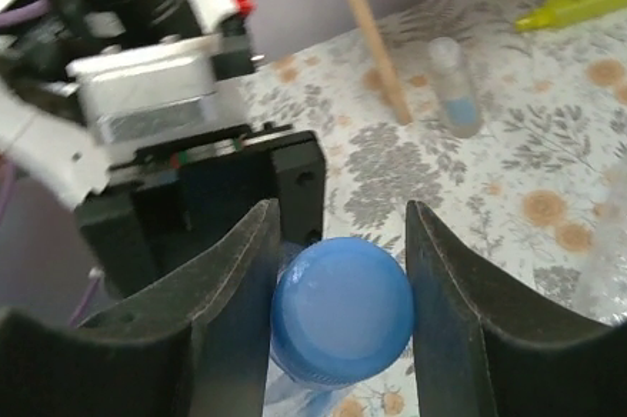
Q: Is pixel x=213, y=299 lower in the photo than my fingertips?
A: Yes.
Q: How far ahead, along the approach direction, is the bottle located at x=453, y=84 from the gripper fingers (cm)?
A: 31.9 centimeters.
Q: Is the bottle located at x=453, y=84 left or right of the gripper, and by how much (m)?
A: Right 0.102 meters.
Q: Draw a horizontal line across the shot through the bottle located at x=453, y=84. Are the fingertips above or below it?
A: Below.
